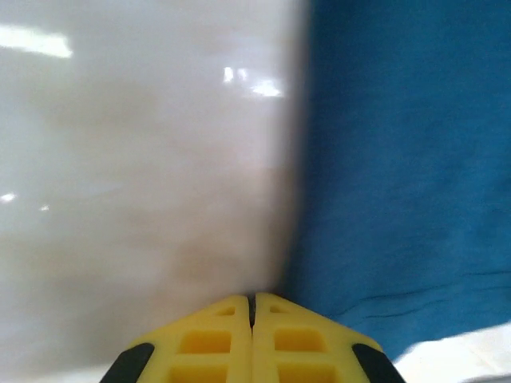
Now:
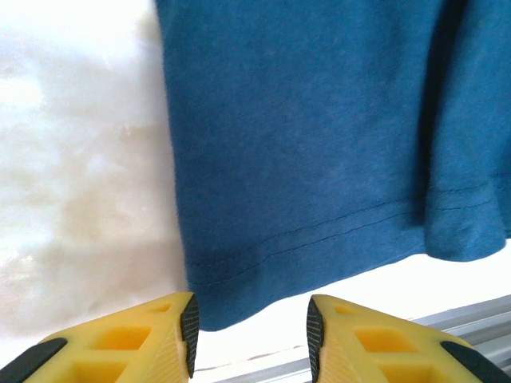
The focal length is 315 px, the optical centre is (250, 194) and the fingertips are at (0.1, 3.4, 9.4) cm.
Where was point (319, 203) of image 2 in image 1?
[433, 265]
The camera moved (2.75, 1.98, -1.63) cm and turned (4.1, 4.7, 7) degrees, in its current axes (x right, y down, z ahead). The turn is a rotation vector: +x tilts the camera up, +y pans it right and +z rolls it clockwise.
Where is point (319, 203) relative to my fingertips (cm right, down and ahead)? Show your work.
In image 1: (433, 265)
Lens distortion: small
Without the rotation = (433, 265) rotated by (-4.1, -4.7, -7) degrees = (411, 265)
Parallax in x = 411 - 319 = 92 px
Pixels from centre = 411 - 250 = 161 px
Depth = (focal length * move right - pixels from centre * move ahead) / parallax = (315 * 2.75 - 161 * (-1.63)) / 92 = (866.25 - (-262.43)) / 92 = 1128.68 / 92 = 12.3 cm
Right of the camera = (x - centre x) * depth / focal length = (319 - 250) * 12.3 / 315 = 2.7 cm
Down from the camera = (y - centre y) * depth / focal length = (203 - 194) * 12.3 / 315 = 0.4 cm
Offset = (right, down, depth) - fingertips = (2.7, 0.4, 12.3) - (0.1, 3.4, 9.4) = (2.6, -3.0, 2.9) cm
Between the fingers? no
